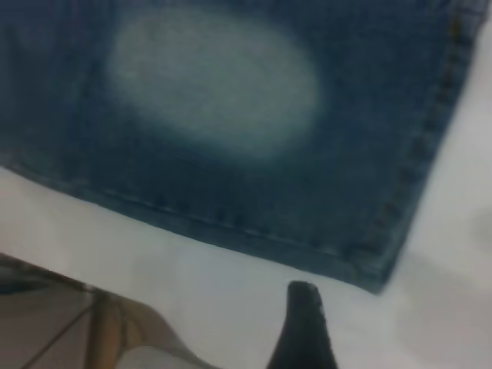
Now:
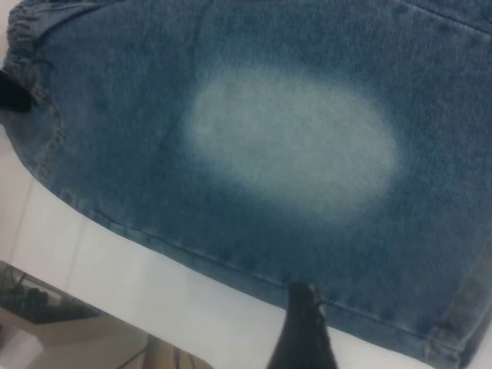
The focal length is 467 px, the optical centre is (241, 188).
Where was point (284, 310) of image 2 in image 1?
[220, 248]
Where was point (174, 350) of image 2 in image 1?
[115, 296]
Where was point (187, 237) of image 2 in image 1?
[119, 185]
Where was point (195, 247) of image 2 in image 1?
[128, 194]
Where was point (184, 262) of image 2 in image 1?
[118, 210]
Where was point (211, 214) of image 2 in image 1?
[143, 161]
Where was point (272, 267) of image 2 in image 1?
[206, 207]
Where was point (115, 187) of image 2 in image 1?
[38, 138]
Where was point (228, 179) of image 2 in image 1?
[157, 124]
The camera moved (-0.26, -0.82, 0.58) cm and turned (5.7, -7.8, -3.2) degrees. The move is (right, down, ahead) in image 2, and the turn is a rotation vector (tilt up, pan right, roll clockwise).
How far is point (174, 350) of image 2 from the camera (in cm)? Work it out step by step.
In image 1: (115, 296)
Lens distortion: small
Without the rotation = (115, 296) rotated by (-5.7, 7.8, 3.2) degrees = (172, 337)
Shift in y = 337 - 350 = -13 px
Pixels from centre = 337 - 188 = 149 px
Depth = (focal length * move down - pixels from centre * move ahead) / shift = (467 * (-0.82) - 149 * 0.58) / (-13) = (-382.94 - 86.42) / (-13) = -469.36 / (-13) = 36.1 cm
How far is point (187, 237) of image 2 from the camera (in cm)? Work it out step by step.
In image 1: (119, 185)
Lens distortion: small
Without the rotation = (119, 185) rotated by (-5.7, 7.8, 3.2) degrees = (184, 226)
Shift in y = 226 - 237 = -11 px
Pixels from centre = 226 - 188 = 38 px
Depth = (focal length * move down - pixels from centre * move ahead) / shift = (467 * (-0.82) - 38 * 0.58) / (-11) = (-382.94 - 22.04) / (-11) = -404.98 / (-11) = 36.8 cm
